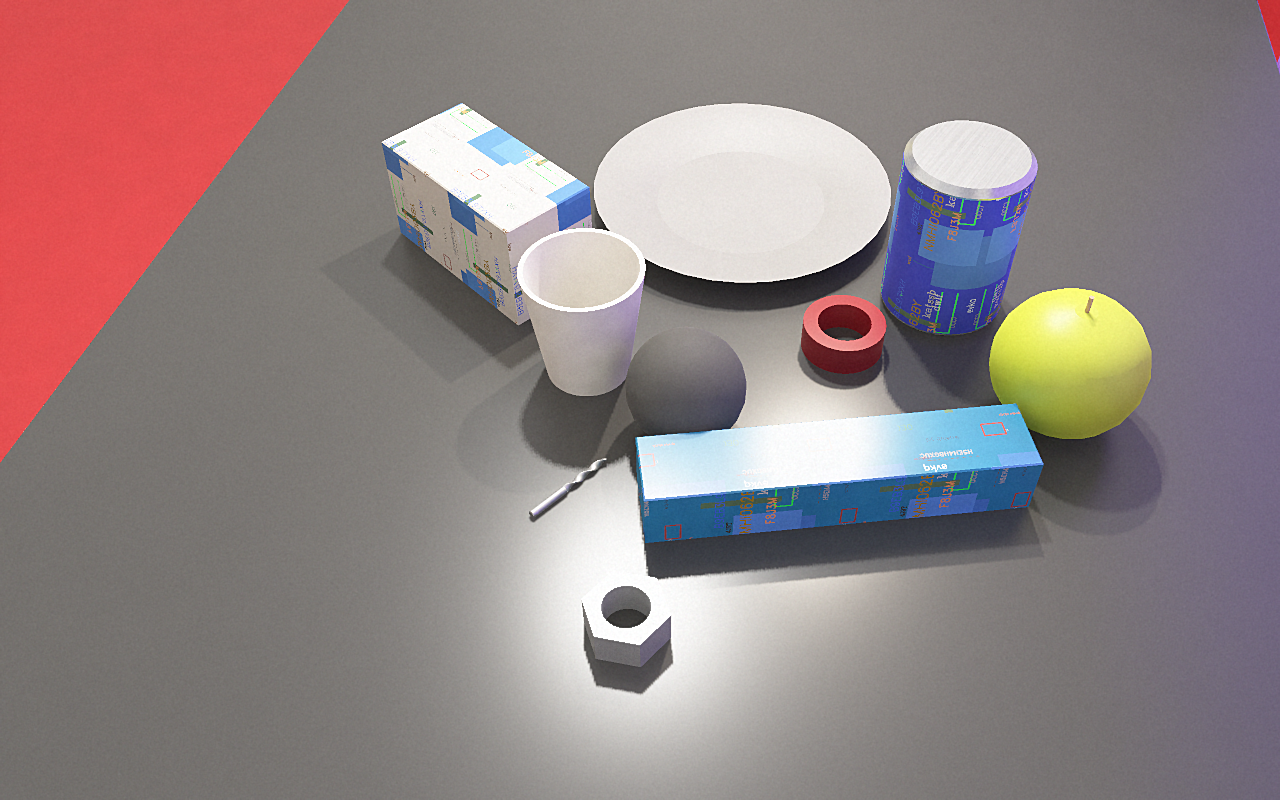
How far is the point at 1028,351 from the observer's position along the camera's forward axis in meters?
0.615

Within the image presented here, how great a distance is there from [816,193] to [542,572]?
35.6 centimetres

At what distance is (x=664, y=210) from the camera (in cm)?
79.9

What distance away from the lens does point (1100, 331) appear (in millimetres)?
606

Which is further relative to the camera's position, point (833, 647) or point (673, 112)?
point (673, 112)

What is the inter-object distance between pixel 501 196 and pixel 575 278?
2.67 inches

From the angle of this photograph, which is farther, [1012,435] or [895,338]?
[895,338]

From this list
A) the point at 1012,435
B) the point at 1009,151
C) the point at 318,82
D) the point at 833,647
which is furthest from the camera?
the point at 318,82

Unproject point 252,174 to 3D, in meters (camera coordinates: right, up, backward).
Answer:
(-0.280, 0.163, -0.845)

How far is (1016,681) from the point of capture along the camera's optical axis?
0.553 m

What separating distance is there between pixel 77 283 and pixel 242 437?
1419 mm

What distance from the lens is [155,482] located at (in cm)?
64.8

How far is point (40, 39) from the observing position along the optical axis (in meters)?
2.434

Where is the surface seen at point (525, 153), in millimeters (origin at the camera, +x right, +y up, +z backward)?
(-71, 154, -728)

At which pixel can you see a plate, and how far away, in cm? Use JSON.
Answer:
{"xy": [742, 192], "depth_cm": 81.2}

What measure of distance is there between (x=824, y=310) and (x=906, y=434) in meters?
0.122

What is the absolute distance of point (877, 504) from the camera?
607mm

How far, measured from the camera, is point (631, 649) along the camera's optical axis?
55.2cm
